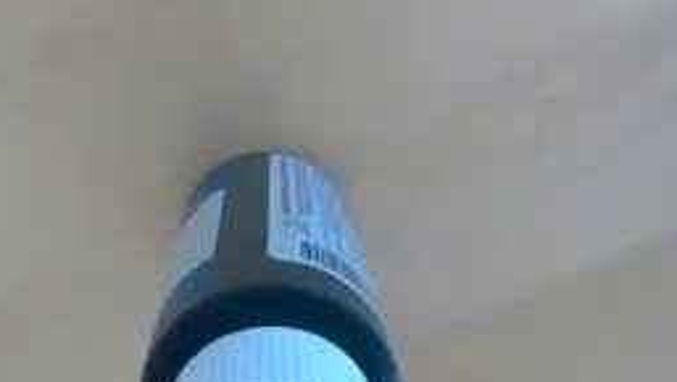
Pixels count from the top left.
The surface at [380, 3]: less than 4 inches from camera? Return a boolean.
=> False
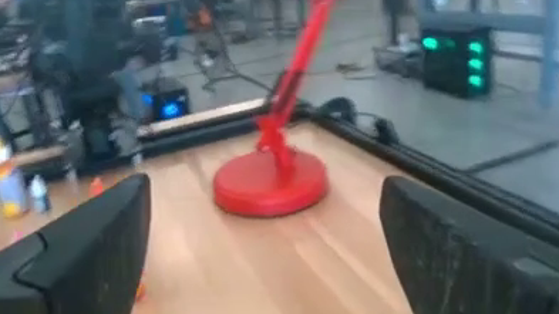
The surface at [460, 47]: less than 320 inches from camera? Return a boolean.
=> True
